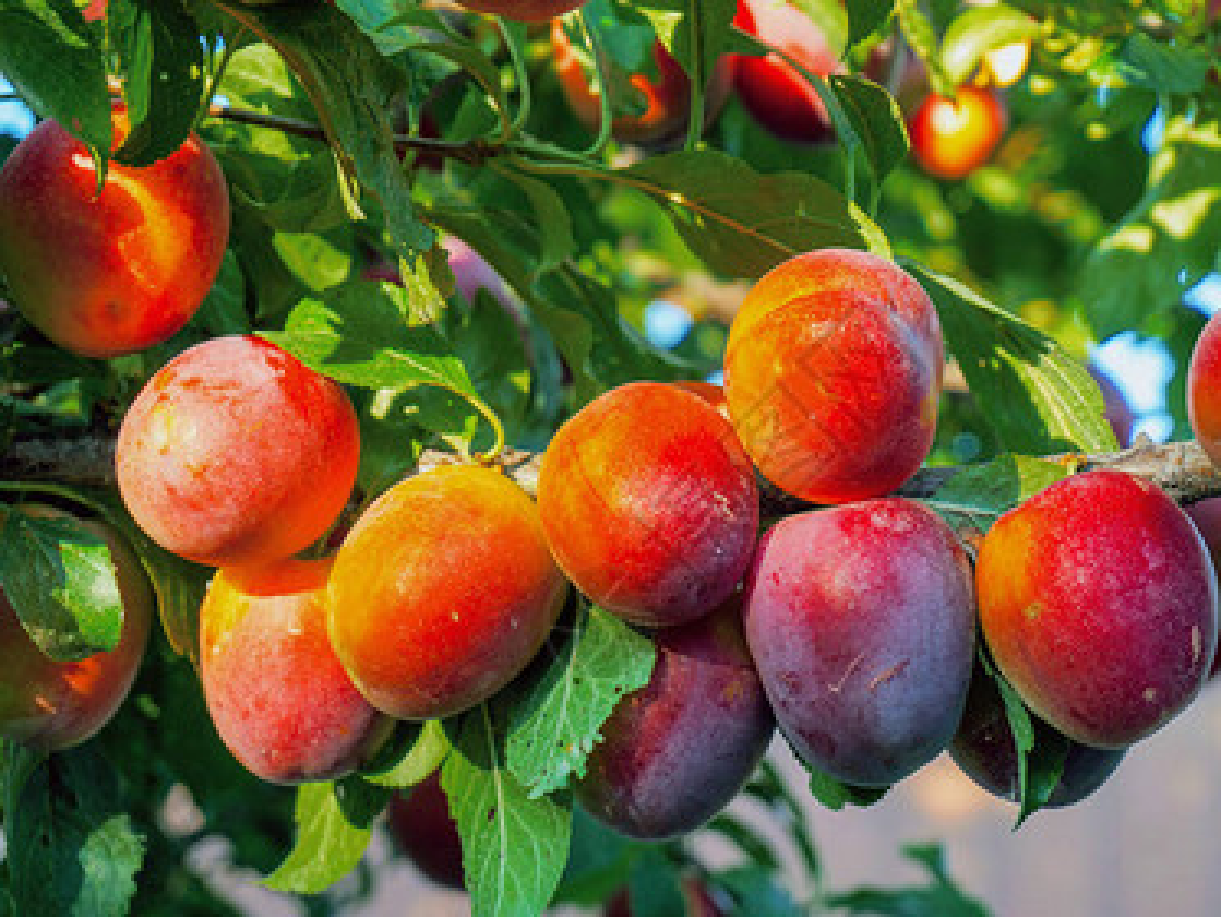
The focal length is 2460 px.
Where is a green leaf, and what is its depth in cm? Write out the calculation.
Position in the image: (751, 211)
Edge pixels: (617, 175), (888, 247)
Apparent size = sqrt((888 - 617)^2 + (247 - 175)^2) = 280 px
Real size: about 5.8 cm
Distance = focal length * real size / apparent size = 2460 * 5.8 / 280 = 51.0 cm
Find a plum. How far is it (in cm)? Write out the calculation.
Position in the image: (862, 636)
Edge pixels: (852, 505), (875, 784)
Apparent size = sqrt((875 - 852)^2 + (784 - 505)^2) = 280 px
Real size: about 4.9 cm
Distance = focal length * real size / apparent size = 2460 * 4.9 / 280 = 43.0 cm
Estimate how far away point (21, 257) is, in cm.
46.6
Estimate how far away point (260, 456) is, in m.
0.447
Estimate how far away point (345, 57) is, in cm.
43.7
